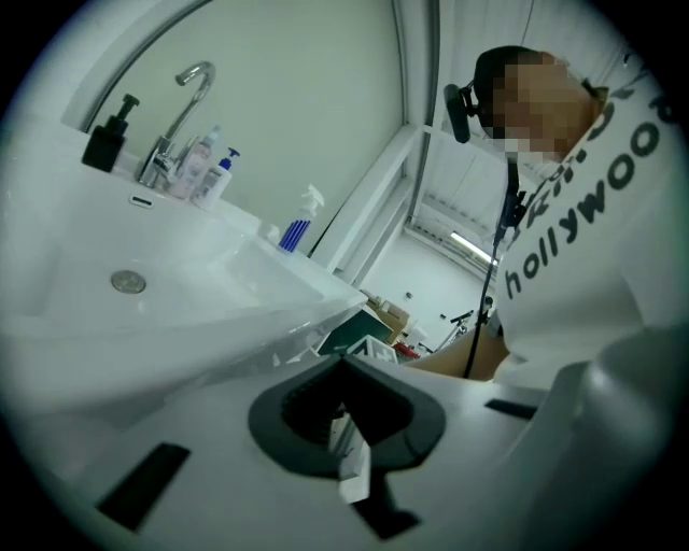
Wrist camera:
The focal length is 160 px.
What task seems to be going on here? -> It looks like someone is working at a bathroom sink with a gripper, perhaps to clean or tidy it, but the exact task isn't clear.
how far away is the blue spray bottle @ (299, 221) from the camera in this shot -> It's 520 mm away.
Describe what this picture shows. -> A fisheye view from a gripper shows a white sink with a chrome faucet and several bottles along its edge, with a person in a white shirt with dark lettering leaning in on the right.
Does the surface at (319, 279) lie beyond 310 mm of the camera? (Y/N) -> Y
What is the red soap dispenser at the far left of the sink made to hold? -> The dispenser at the far left is black, not red, and its contents can't be seen, though it looks like a soap pump.
